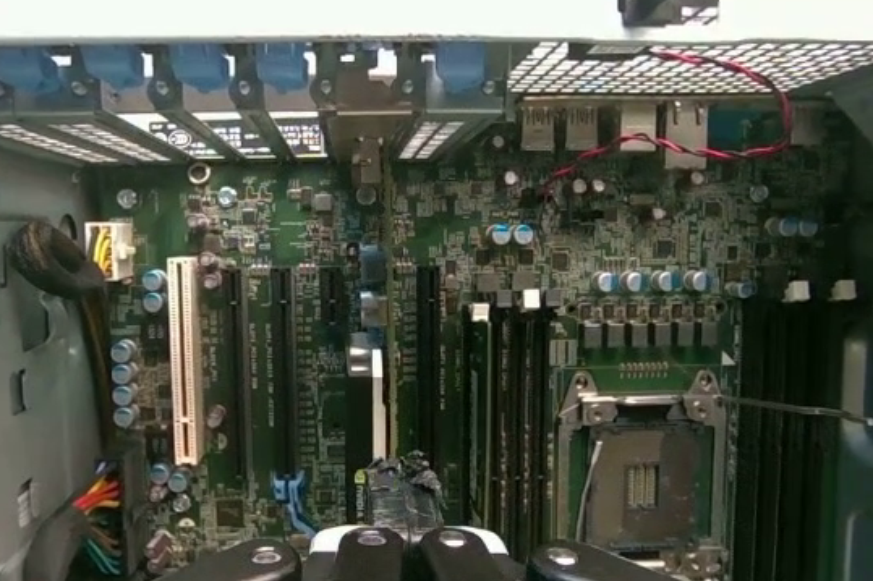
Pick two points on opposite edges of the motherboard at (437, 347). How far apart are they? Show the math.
Actual span ~ 27.2 cm
Endpoints: (114, 345), (741, 350)
Span in pixels = sqrt((741 - 114)**2 + (350 - 345)**2) = 627 px
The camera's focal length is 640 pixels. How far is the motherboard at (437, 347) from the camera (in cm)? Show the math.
Depth = focal length * actual span / span in pixels = 640 * 27.2 / 627 = 27.8 cm
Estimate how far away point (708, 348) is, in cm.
28.0
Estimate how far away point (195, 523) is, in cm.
27.9
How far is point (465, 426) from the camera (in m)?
0.275
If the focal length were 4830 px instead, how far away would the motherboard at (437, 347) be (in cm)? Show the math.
Depth = focal length * actual span / span in pixels = 4830 * 27.2 / 627 = 209.5 cm
